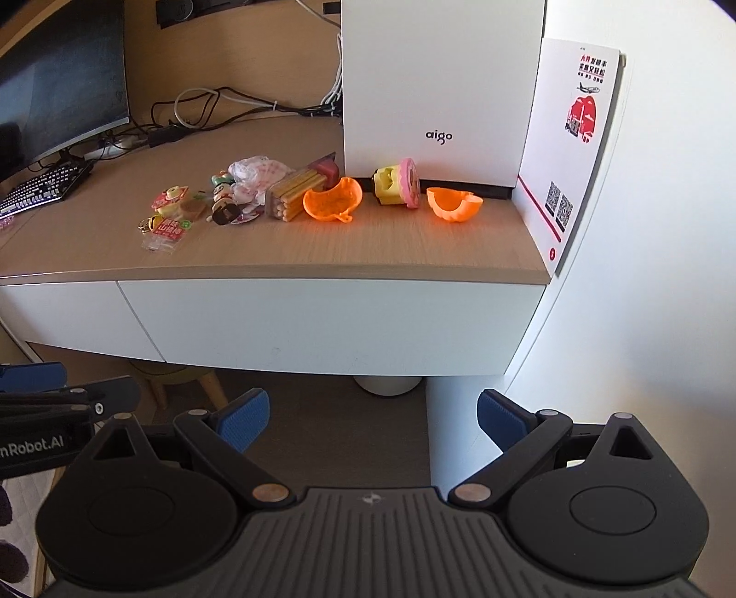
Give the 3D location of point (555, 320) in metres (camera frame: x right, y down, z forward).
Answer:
(0.169, 0.012, 0.286)

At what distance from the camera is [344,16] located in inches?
9.27

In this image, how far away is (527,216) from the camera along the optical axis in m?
0.336

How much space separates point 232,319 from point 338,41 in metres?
0.595

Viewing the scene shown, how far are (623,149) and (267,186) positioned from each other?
320 millimetres

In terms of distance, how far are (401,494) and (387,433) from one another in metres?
0.961

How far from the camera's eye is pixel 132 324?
352 mm

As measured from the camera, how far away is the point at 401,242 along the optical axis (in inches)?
12.29

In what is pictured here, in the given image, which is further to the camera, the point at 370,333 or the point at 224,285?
the point at 370,333

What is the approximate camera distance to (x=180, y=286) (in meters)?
0.306

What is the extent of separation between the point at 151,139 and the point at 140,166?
0.149 metres

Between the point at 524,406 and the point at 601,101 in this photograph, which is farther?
the point at 524,406

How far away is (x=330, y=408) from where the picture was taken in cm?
100.2

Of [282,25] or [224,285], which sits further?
[282,25]

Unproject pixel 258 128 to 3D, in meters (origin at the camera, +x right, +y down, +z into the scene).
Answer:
(-0.237, -0.371, 0.609)

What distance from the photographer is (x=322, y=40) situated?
540 millimetres

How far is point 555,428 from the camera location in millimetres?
78
